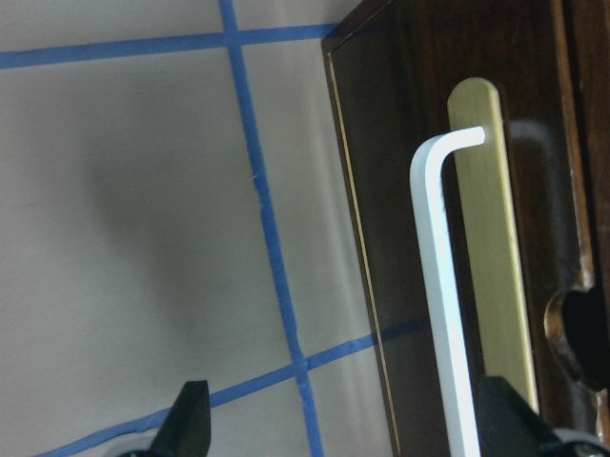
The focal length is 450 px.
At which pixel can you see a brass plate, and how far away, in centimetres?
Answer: (491, 247), 19.8 cm
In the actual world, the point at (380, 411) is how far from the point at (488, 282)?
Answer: roughly 22.3 cm
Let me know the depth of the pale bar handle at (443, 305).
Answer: roughly 19.8 cm
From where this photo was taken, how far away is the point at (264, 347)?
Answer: roughly 33.8 cm
